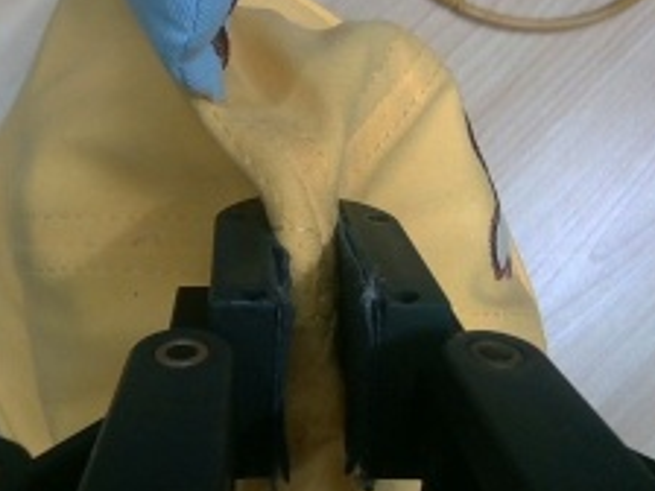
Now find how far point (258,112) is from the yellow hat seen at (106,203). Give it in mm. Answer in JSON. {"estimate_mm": 46}
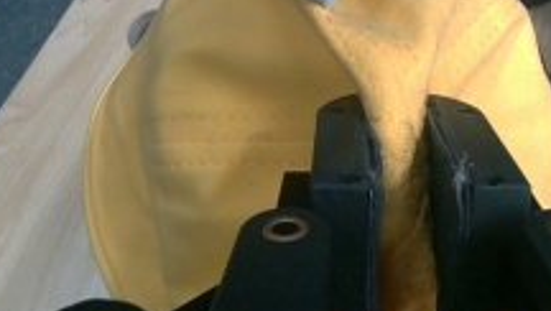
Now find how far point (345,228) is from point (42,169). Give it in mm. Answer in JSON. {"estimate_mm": 448}
